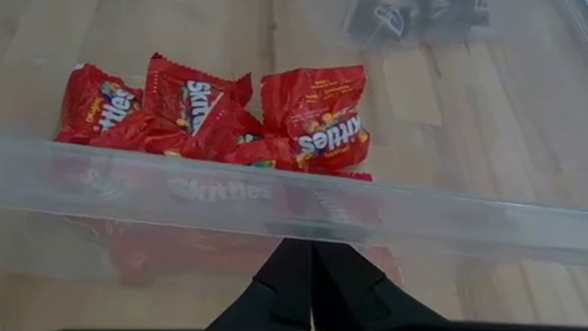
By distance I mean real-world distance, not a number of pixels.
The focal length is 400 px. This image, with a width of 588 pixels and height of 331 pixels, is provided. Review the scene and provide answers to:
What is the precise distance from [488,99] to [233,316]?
34.7cm

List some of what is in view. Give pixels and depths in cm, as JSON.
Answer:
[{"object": "red packets", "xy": [221, 112], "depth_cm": 23.5}]

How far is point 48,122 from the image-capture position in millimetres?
233

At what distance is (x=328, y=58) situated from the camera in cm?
32.7

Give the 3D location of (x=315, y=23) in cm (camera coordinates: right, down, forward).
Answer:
(1.7, -12.1, 34.5)

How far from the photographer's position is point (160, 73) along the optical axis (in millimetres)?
244

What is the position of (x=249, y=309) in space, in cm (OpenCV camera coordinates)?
(-0.7, 2.3, 6.2)

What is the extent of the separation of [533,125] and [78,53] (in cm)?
36.1

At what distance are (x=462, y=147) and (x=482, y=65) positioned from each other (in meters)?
0.11

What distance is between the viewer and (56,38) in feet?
0.88

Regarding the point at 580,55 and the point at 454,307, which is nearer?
the point at 454,307

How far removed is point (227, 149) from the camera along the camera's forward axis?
0.730 feet

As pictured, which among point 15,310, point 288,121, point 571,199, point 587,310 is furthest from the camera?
point 571,199

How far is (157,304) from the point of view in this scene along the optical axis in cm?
19.7

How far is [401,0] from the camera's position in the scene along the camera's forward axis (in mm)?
392

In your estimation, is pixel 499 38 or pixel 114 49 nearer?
pixel 114 49

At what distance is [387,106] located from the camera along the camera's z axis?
12.38 inches

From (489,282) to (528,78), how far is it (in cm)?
21.7
